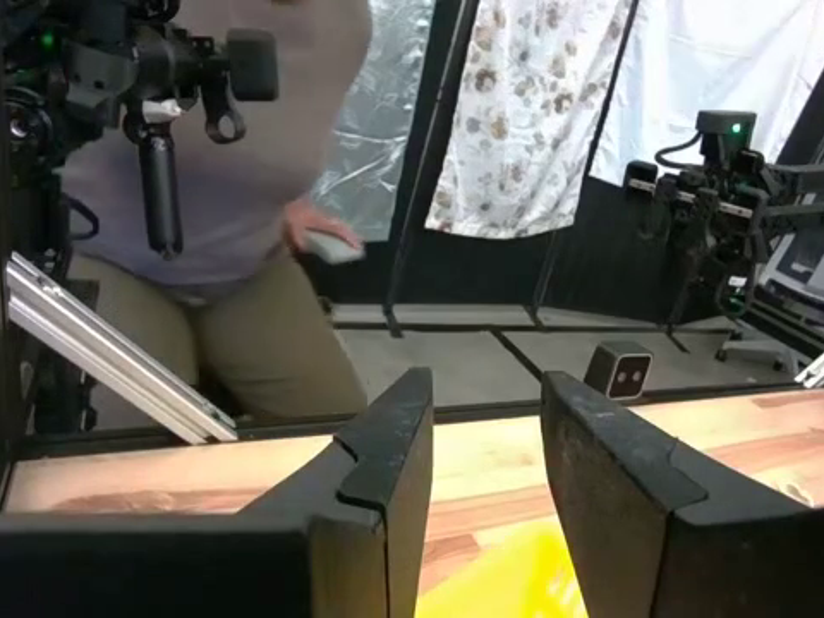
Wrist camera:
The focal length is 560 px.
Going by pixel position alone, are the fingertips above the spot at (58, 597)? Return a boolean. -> True.
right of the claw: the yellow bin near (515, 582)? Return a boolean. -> true
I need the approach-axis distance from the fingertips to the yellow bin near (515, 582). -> Along the gripper's pointing direction, the yellow bin near (515, 582) lies ahead of the fingertips by 12.1 centimeters.
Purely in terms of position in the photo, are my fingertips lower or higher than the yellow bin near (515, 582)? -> In the photo, the fingertips appear higher than the yellow bin near (515, 582).
